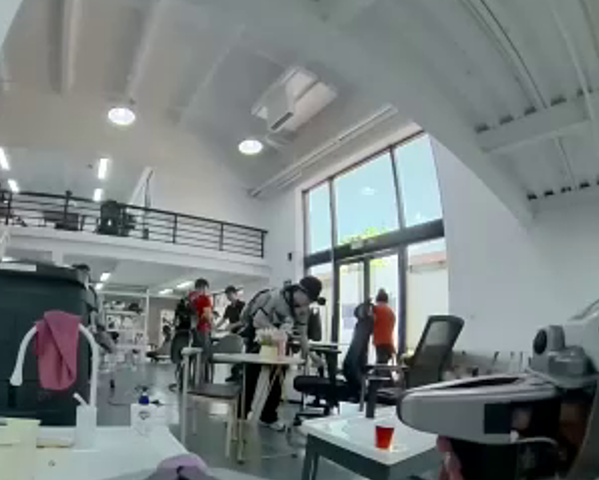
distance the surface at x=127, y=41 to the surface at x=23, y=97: 2.33 m
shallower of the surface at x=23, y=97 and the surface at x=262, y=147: the surface at x=23, y=97
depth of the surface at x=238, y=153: 7.02 m
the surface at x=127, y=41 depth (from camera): 4.20 m
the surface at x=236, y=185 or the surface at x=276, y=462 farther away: the surface at x=236, y=185
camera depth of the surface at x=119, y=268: 5.34 m
